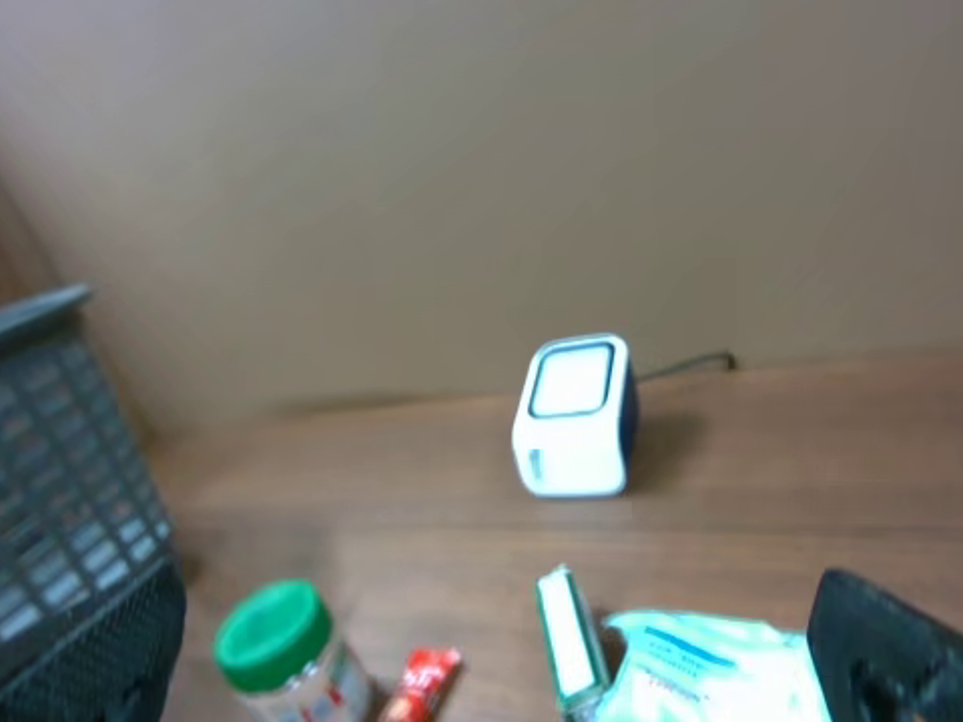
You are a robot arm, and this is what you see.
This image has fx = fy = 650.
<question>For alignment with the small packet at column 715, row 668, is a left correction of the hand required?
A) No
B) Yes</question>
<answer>A)</answer>
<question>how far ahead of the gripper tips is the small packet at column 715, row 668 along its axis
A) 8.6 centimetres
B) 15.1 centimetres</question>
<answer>B)</answer>
